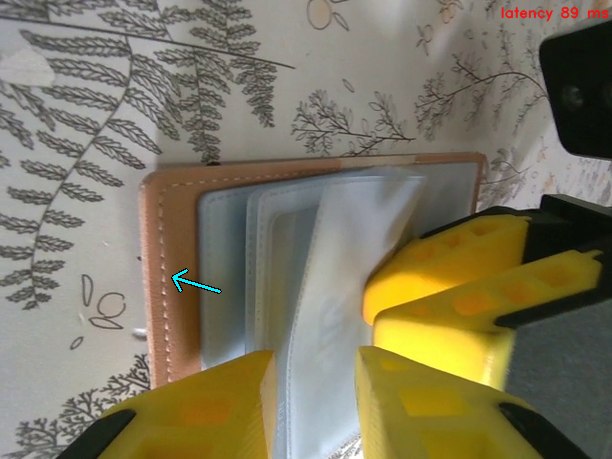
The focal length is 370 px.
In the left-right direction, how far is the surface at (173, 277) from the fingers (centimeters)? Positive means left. +3.3
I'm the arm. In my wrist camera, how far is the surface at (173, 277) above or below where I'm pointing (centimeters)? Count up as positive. +2.5
